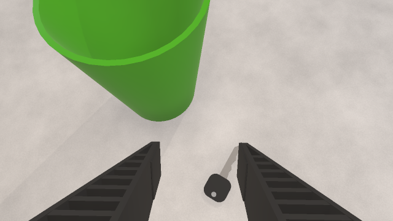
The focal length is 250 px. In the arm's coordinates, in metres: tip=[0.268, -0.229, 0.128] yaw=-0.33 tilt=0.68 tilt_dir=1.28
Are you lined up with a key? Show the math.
Key: at (221, 180)
Where the gripper would land if lowered straight down: (202, 179)
Error right in the image ≈ 0.015 m
Error up in the image ≈ -0.001 m
Image right, in the arm's axes = (cos(yaw), sin(yaw)) = (cos(-0.33), sin(-0.33)) = (0.946, -0.324)
Image up, in the arm's axes = (-sin(yaw), cos(yaw)) = (0.324, 0.946)
Move = error right · image right + error up · image up = 0.015 · (0.946, -0.324) + (-0.001) · (0.324, 0.946) = (0.014, -0.006) m
New position = tip + move = (0.268, -0.229) + (0.014, -0.006) = (0.282, -0.235) m
Distance to move = √(0.014² + (-0.006)²) = 0.015 m
Lined up (within 0.02 m)? 0.015 < 0.02, so yes
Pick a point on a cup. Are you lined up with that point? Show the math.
Cup: at (129, 36)
Where the gripper would land if lowered straight down: (202, 179)
Error right in the image ≈ -0.059 m
Error up in the image ≈ 0.107 m
Image right, in the arm's axes = (cos(yaw), sin(yaw)) = (cos(-0.33), sin(-0.33)) = (0.946, -0.324)
Image up, in the arm's axes = (-sin(yaw), cos(yaw)) = (0.324, 0.946)
Move = error right · image right + error up · image up = -0.059 · (0.946, -0.324) + 0.107 · (0.324, 0.946) = (-0.021, 0.120) m
New position = tip + move = (0.268, -0.229) + (-0.021, 0.120) = (0.247, -0.109) m
Distance to move = √((-0.021)² + 0.120²) = 0.122 m
Lined up (within 0.02 m)? 0.122 ≥ 0.02, so no
